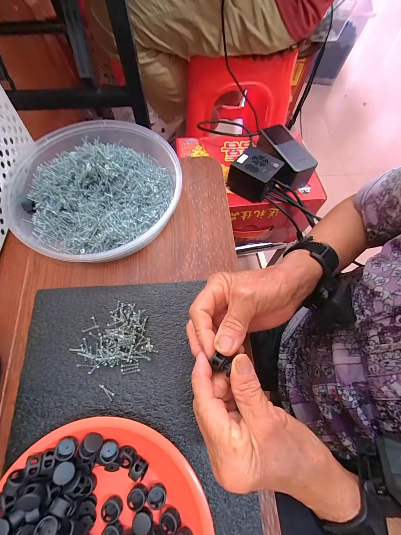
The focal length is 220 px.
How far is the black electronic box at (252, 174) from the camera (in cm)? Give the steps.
Edges: (265, 153), (240, 196)
True size ≈ 9.8 cm
Size in the image = √((265 - 240)² + (196 - 153)²) = 50 px
Depth = focal length × true size / size in the image = 220 × 9.8 / 50 = 43.1 cm
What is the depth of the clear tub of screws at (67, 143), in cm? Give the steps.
Edges: (3, 190), (182, 190)
True size ≈ 25.5 cm
Size in the image = 182 - 3 = 179 px
Depth = focal length × true size / size in the image = 220 × 25.5 / 179 = 31.3 cm
